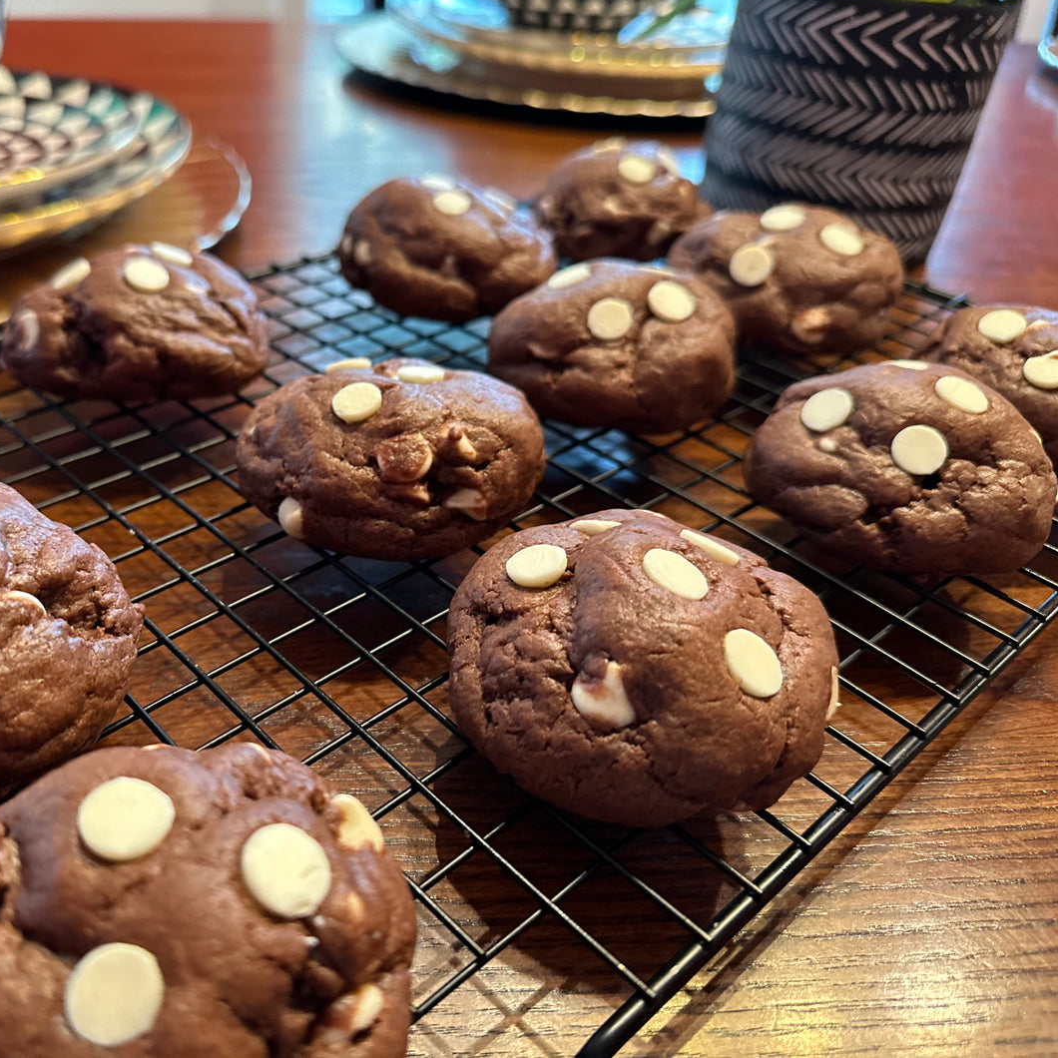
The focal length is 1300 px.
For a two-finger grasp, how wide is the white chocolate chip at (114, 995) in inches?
0.6 inches.
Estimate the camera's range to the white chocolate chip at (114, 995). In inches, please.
7.3 inches.
